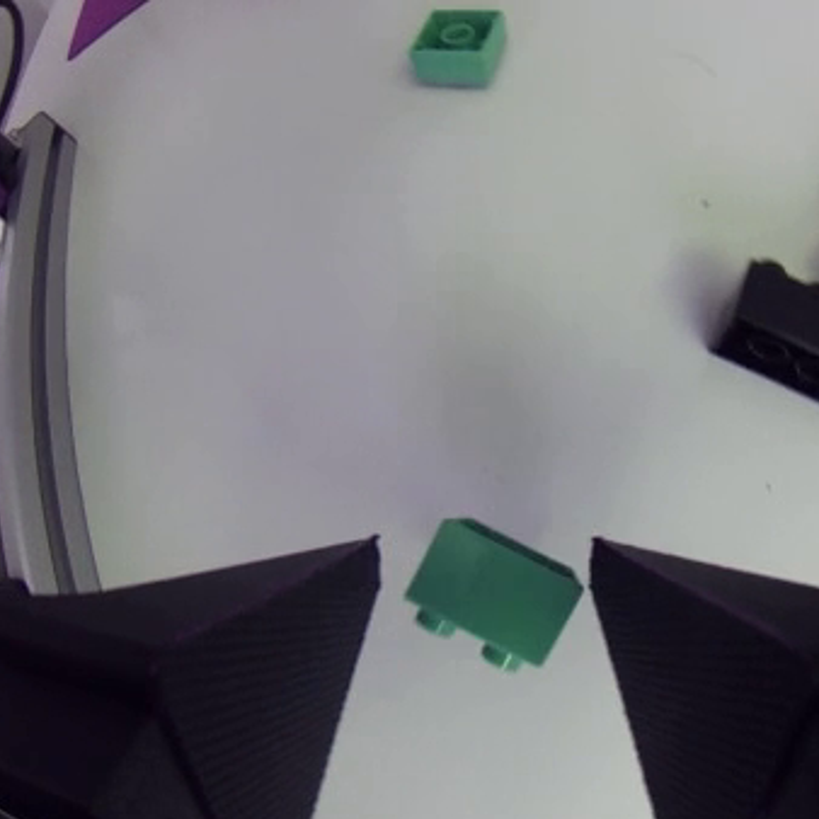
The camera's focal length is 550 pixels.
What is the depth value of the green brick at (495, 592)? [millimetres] About 124 millimetres.
